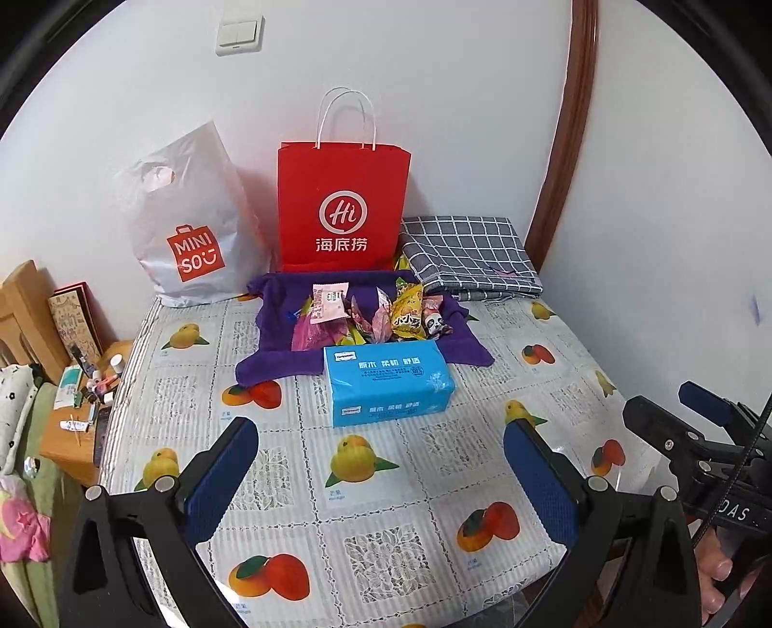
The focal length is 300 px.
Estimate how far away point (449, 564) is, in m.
0.240
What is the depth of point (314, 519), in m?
0.266
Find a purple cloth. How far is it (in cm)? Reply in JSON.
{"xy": [285, 293], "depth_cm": 53.1}
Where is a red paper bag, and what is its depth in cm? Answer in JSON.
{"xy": [341, 192], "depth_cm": 46.3}
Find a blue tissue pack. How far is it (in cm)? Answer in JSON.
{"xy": [390, 380], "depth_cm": 35.1}
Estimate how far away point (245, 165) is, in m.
0.477
